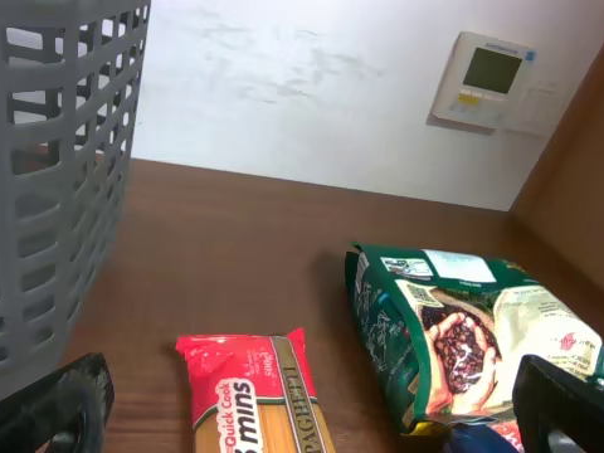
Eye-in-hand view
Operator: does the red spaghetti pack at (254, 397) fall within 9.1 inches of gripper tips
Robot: Yes.
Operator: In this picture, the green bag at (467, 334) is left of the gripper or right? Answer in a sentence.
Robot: The green bag at (467, 334) is positioned to the gripper's right.
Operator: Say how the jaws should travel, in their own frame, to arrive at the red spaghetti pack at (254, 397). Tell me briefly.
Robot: Go 3.6 centimetres left, 12.6 centimetres down and 10.9 centimetres forward.
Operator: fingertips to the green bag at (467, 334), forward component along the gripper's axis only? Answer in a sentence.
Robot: In the pointing direction, the distance still to close between the jaws and the green bag at (467, 334) is 16.6 centimetres.
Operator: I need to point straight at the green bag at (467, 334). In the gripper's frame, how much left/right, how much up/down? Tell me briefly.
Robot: The gripper should go 11.1 centimetres right and 12.4 centimetres down.
